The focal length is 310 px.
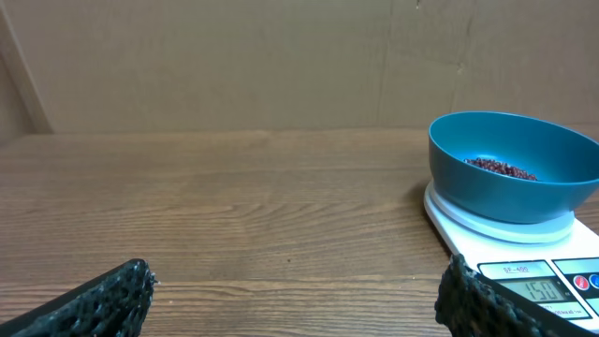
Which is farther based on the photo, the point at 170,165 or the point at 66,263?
the point at 170,165

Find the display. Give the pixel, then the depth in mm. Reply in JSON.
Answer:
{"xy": [537, 287], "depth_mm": 265}

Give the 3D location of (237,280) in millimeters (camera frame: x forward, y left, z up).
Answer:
(299, 63, -109)

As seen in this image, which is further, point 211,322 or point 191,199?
point 191,199

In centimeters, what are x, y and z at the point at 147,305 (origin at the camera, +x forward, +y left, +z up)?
(9.5, 4.8, -4.3)

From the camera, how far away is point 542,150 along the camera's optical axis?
1.199 feet

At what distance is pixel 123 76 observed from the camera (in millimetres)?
566

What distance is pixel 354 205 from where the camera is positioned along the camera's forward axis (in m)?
0.399

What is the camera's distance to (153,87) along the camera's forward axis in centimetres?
57.6

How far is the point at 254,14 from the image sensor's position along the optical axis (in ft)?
1.710

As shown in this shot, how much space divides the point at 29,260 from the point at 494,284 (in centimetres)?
42.7

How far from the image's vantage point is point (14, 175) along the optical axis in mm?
477

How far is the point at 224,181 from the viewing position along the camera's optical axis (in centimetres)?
45.5

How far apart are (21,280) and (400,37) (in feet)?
2.046

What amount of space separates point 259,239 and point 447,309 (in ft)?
0.898

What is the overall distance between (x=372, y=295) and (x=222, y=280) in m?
0.145

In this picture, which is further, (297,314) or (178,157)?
(178,157)

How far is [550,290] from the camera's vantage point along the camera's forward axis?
0.263 m
